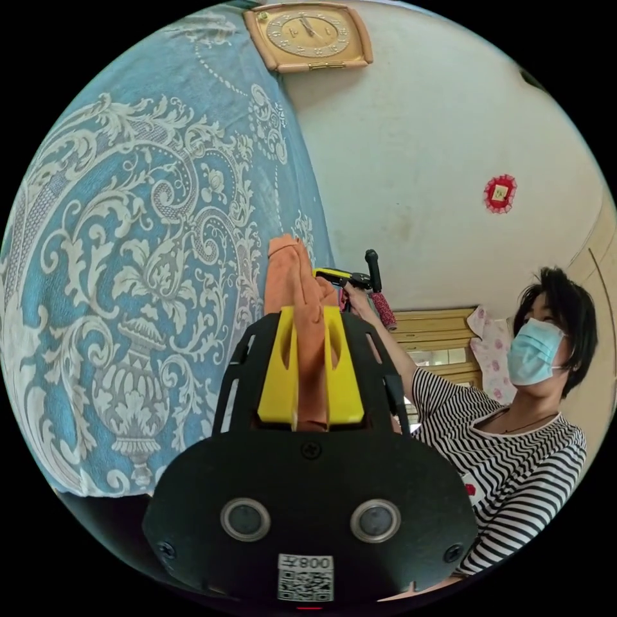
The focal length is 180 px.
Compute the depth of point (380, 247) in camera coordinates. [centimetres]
130.2 centimetres
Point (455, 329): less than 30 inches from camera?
no
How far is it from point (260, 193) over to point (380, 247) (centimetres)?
119.6 centimetres
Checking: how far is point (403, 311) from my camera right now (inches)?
86.9 inches
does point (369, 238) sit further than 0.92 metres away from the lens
yes
